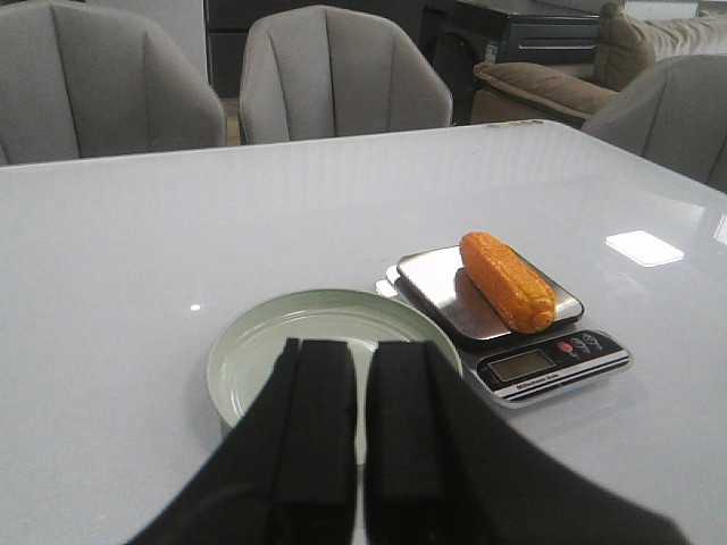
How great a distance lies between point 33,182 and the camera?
2.419ft

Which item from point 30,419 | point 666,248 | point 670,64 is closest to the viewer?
point 30,419

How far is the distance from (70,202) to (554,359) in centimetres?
58.9

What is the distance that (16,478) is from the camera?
36.0 centimetres

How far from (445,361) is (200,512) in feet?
0.172

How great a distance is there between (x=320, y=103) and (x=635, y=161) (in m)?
0.652

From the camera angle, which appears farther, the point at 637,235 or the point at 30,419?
the point at 637,235

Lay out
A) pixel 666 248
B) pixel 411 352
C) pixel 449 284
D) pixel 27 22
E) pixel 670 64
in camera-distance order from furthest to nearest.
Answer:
pixel 670 64 > pixel 27 22 > pixel 666 248 > pixel 449 284 > pixel 411 352

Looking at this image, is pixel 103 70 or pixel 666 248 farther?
pixel 103 70

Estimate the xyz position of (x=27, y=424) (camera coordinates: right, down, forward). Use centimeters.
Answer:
(-23.8, 12.5, 39.8)

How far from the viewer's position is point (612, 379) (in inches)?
19.09

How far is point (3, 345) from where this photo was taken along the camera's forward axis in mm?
466

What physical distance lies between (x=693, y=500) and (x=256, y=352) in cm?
33.6

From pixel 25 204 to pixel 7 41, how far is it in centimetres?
44.4

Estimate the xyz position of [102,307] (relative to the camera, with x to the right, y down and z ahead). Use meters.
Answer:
(-0.242, 0.055, 0.518)

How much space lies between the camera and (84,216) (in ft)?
2.184

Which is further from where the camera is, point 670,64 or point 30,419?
point 670,64

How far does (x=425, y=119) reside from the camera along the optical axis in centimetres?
124.4

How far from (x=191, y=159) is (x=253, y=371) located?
0.491m

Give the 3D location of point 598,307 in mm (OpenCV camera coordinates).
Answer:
(242, 62, 580)

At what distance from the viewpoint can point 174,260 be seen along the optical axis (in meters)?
0.596

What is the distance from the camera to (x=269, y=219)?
694mm

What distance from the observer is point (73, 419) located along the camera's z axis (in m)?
0.404
